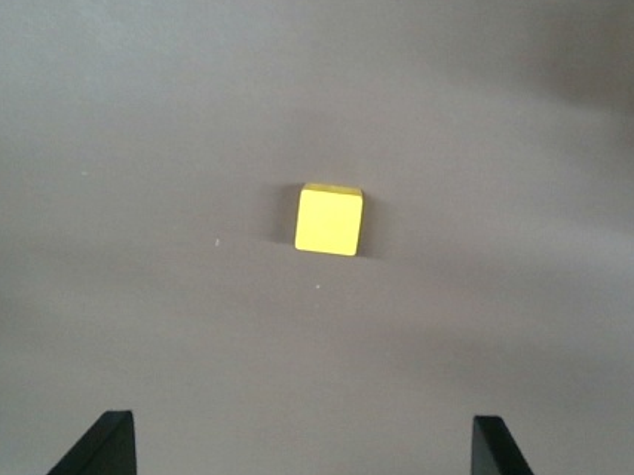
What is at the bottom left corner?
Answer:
A black gripper finger
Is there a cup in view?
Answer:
No, there is no cup in view.
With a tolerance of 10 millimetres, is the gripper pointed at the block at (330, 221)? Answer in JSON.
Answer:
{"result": false}
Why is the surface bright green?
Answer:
It's actually grey.
